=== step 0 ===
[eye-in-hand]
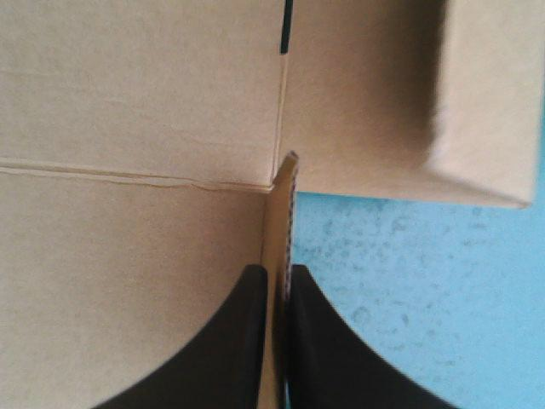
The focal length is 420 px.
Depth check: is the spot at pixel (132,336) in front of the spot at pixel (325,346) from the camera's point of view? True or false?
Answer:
false
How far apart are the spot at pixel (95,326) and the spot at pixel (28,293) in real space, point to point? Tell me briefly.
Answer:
Roughly 1.2 inches in a straight line.
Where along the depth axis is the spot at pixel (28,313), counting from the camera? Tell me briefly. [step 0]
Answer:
Roughly 7.2 inches from the viewpoint.
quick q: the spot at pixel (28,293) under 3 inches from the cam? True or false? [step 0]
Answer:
false
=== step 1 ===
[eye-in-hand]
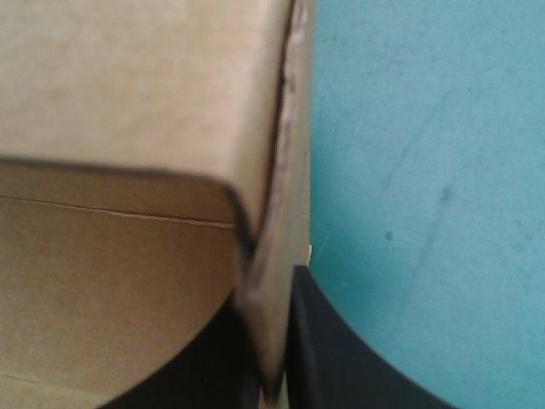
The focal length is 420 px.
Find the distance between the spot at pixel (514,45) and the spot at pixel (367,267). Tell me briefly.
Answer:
My estimate is 5.7 inches.
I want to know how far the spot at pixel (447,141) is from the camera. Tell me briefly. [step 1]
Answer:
Estimated at 9.2 inches.
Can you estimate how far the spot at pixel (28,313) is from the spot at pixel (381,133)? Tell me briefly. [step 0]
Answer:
Somewhere around 7.1 inches.
